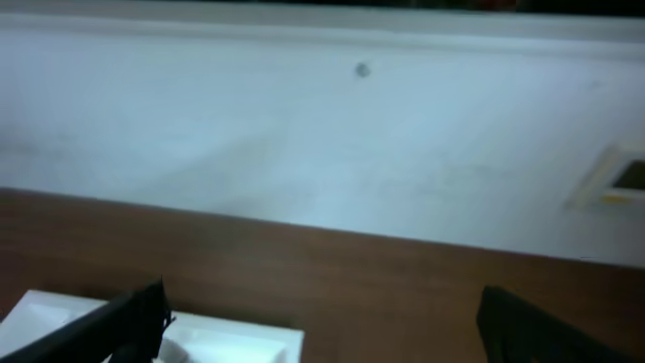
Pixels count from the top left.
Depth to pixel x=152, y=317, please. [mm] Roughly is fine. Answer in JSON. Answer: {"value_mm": 88}
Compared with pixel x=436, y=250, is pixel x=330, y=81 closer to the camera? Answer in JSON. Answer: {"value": true}
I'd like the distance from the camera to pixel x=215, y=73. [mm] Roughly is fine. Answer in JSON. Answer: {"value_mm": 464}
